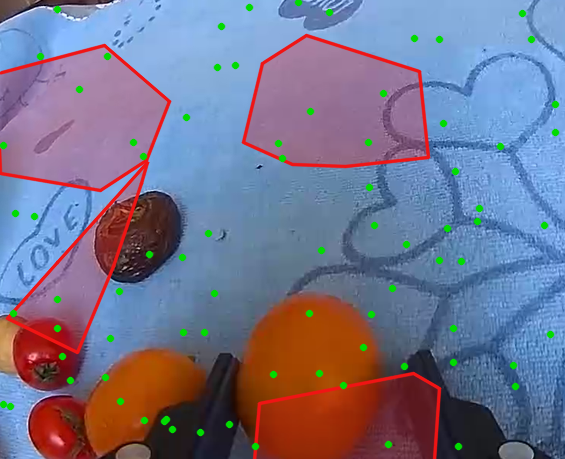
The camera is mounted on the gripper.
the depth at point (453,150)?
around 169 millimeters
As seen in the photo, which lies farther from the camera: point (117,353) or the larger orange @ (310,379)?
point (117,353)
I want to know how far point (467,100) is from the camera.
around 183 millimeters
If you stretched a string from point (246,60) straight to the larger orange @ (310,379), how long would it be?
around 228 millimeters
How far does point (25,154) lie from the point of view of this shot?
around 320 millimeters
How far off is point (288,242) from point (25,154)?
around 255 millimeters
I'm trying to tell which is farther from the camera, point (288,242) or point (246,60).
point (246,60)
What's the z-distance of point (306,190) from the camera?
around 185 millimeters
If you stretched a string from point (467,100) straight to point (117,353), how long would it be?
around 174 millimeters
